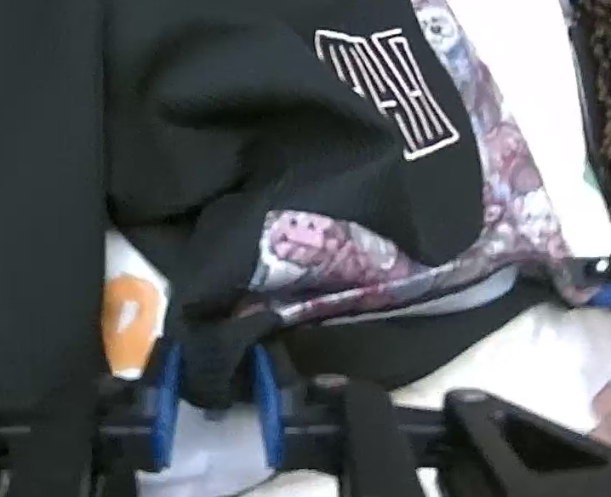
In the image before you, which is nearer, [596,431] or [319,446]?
[319,446]

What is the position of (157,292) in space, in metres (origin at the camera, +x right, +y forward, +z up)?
(-0.052, 0.217, -0.016)

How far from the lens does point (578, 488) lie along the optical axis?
6.9 cm

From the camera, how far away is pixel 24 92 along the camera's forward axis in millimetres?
186

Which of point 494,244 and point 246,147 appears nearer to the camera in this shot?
point 246,147

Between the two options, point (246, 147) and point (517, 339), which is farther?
point (517, 339)

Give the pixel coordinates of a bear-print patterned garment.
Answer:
(391,249)

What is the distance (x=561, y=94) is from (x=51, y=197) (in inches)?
19.32

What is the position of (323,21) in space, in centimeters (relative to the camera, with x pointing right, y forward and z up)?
(1.2, 32.7, 12.3)

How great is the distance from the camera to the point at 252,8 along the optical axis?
0.291 meters

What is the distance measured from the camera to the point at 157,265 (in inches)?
8.56

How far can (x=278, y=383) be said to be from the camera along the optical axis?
0.109 metres

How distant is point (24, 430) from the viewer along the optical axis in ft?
0.254

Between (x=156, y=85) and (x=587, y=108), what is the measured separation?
1.541ft

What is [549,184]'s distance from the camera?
47.0 centimetres

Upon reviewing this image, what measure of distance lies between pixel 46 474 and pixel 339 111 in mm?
189

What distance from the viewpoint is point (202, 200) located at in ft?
0.703

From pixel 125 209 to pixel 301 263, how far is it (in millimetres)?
61

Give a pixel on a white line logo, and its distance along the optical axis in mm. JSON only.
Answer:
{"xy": [391, 92], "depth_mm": 328}
